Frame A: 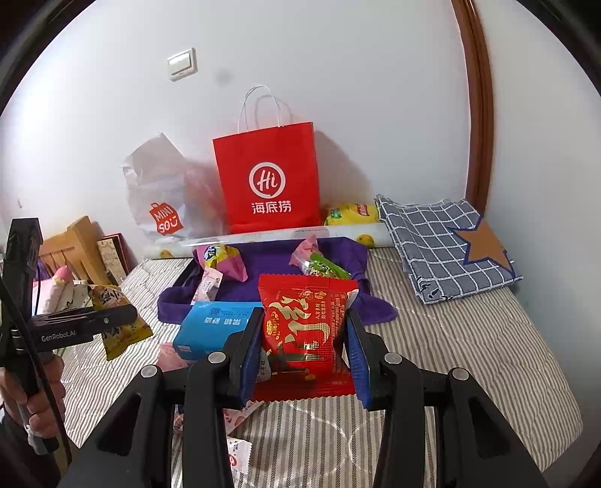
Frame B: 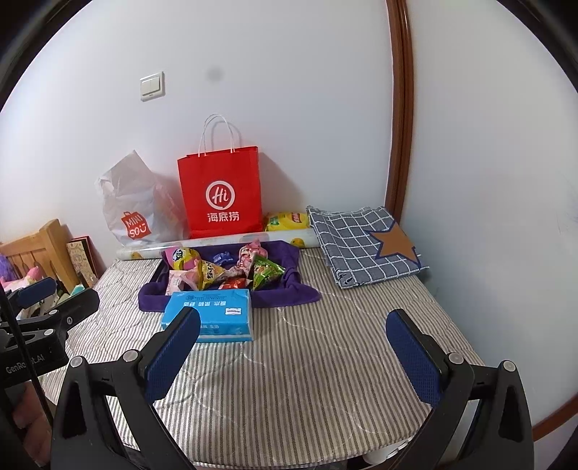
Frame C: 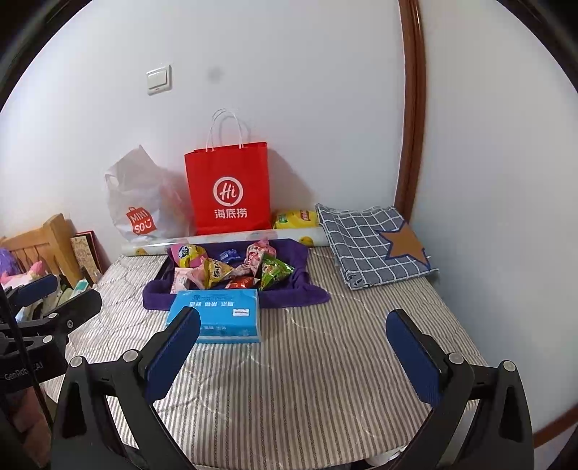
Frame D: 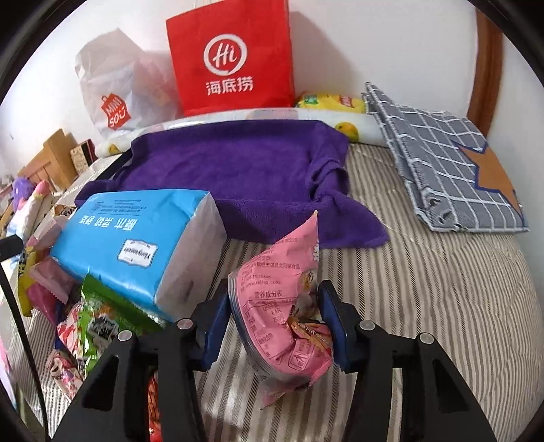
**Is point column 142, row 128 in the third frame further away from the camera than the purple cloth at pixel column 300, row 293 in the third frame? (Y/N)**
Y

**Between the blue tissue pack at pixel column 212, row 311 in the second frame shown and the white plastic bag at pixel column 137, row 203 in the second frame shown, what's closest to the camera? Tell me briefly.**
Looks like the blue tissue pack.

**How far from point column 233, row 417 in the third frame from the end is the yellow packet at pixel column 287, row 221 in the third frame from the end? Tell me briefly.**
Approximately 55.4 centimeters.

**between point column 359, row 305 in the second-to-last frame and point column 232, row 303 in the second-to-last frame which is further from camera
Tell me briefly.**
Farther: point column 359, row 305 in the second-to-last frame

